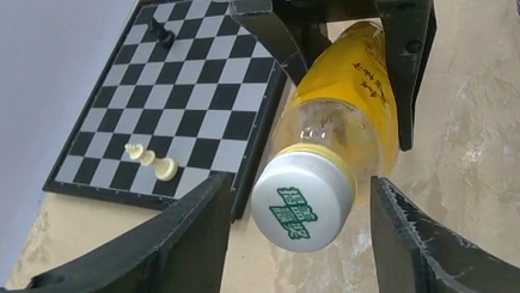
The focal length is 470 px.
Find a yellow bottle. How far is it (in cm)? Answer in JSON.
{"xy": [334, 138], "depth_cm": 16.4}
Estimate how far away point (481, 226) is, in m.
0.37
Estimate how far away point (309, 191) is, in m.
0.14
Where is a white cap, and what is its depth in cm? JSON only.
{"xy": [301, 197], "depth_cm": 14.4}
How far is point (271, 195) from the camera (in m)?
0.15
